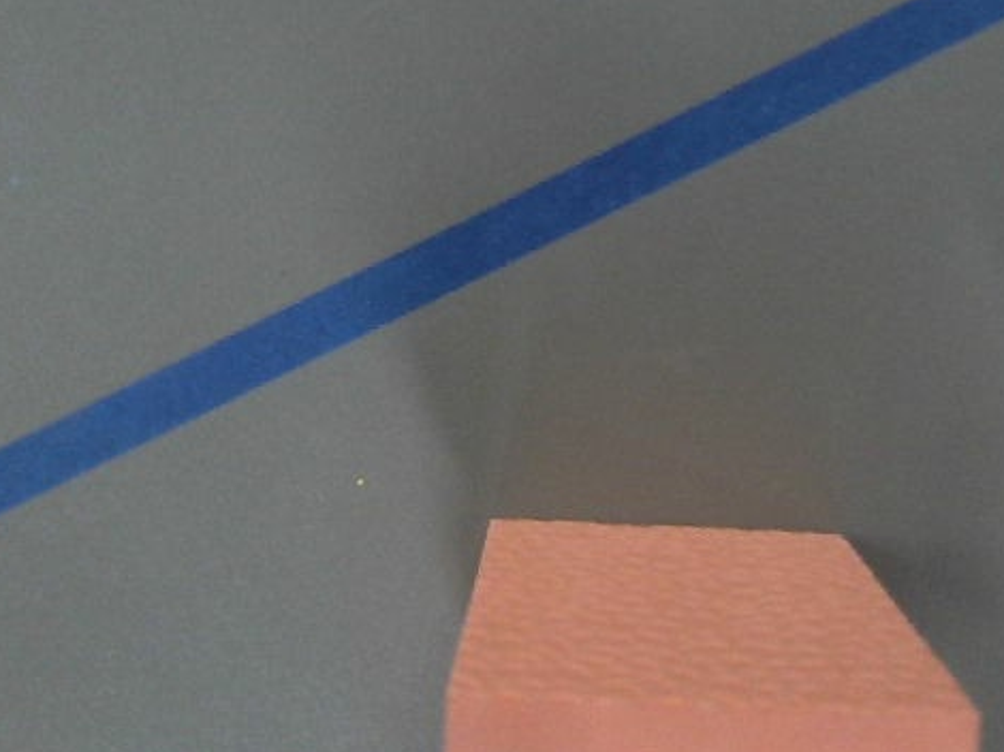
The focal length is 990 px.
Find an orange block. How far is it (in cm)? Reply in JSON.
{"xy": [620, 644], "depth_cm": 12.3}
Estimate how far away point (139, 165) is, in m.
0.166
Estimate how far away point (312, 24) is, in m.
0.165
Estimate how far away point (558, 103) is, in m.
0.166
